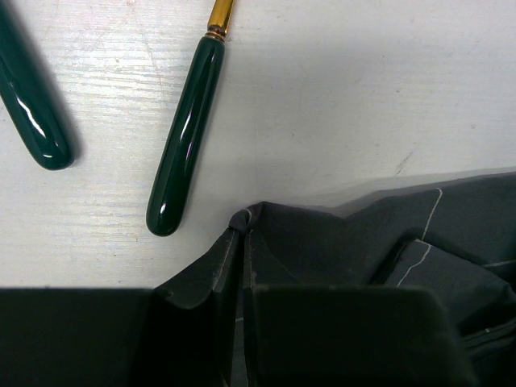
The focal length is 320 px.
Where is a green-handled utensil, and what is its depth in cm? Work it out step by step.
Position in the image: (169, 193)
Edge pixels: (176, 112), (206, 120)
Apparent span = √((206 − 176)² + (120 − 112)²) = 31 px
True span ≈ 1.2 cm
Depth = focal length × true span ÷ apparent span = 320 × 1.2 ÷ 31 = 12.4 cm
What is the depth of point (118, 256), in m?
0.14
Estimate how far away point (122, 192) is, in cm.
13.5
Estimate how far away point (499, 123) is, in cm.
14.4
